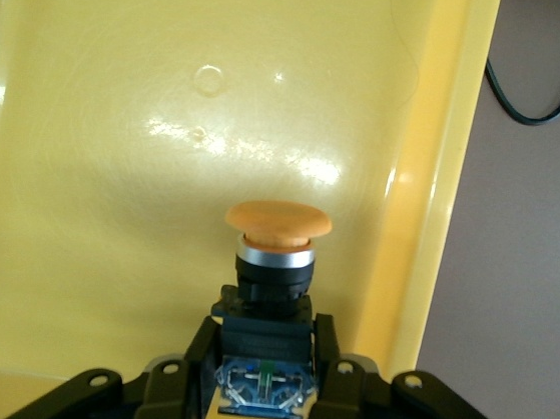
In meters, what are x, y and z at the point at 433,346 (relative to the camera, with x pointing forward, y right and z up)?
(0.223, 0.089, -0.080)

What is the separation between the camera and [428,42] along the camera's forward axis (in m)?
0.208

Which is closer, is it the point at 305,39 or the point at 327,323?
the point at 327,323

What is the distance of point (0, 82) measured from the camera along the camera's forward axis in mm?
197

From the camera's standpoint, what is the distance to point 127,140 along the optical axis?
8.01 inches

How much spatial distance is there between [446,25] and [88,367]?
0.878ft

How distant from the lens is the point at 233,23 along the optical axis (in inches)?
7.96

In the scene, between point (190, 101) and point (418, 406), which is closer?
point (418, 406)

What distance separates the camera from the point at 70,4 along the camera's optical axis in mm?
197

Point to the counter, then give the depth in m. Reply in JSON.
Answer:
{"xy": [545, 286], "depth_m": 0.225}

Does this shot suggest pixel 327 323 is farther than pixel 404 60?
No

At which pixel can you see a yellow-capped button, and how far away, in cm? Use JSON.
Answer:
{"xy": [276, 248], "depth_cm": 13.8}

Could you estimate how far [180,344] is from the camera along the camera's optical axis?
0.213m

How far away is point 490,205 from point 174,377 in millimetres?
192

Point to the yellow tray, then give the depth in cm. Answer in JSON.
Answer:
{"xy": [123, 158], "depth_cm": 20.4}

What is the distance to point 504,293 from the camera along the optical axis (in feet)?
0.733

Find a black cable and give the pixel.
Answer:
(534, 121)

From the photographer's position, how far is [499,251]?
221mm

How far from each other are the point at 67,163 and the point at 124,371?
114mm

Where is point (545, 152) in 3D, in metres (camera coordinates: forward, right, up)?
(0.219, 0.156, 0.034)

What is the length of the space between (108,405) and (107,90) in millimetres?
154
